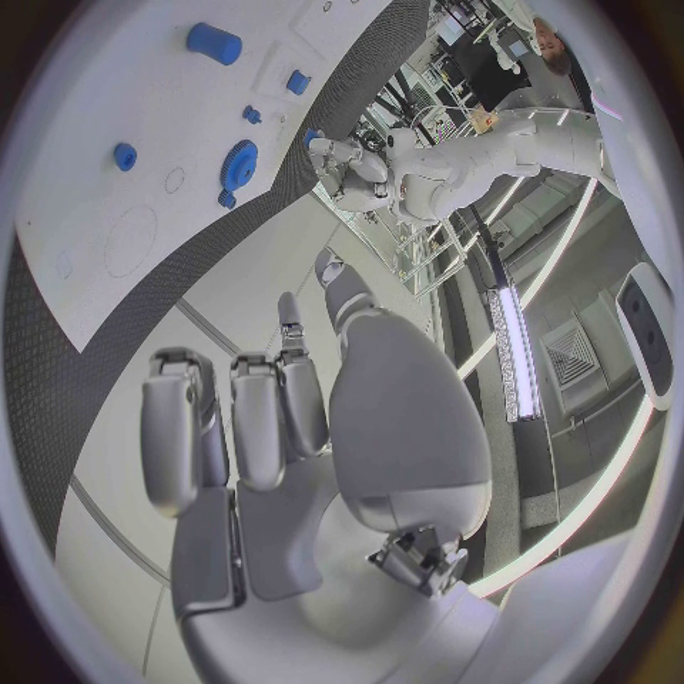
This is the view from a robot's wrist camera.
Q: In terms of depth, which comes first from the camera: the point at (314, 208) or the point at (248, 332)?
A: Depth-wise, of the point at (314, 208) and the point at (248, 332), the nearer is the point at (248, 332).
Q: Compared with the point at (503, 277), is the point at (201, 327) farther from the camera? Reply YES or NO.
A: YES
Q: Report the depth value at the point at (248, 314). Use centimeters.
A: Looking through the camera, the point at (248, 314) is about 106.6 centimeters away.
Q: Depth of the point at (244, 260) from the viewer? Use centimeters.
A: Looking through the camera, the point at (244, 260) is about 101.5 centimeters away.
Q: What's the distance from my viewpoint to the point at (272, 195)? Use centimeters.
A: From where the picture was taken, the point at (272, 195) is about 41.8 centimeters away.
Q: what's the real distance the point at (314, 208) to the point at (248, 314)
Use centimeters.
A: The straight-line distance between the point at (314, 208) and the point at (248, 314) is 76.1 centimeters.
